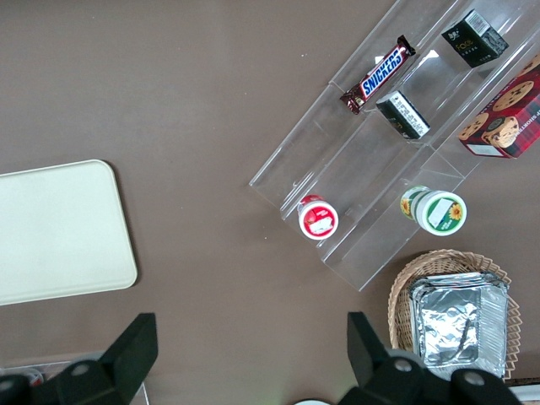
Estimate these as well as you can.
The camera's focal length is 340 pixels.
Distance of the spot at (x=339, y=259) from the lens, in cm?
63.3 cm.
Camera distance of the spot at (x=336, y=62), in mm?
575 mm.
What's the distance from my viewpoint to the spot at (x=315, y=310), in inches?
26.2 in.
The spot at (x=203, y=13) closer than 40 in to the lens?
Yes.
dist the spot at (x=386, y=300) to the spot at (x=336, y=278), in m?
0.113 m.
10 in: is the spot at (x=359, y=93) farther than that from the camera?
Yes.
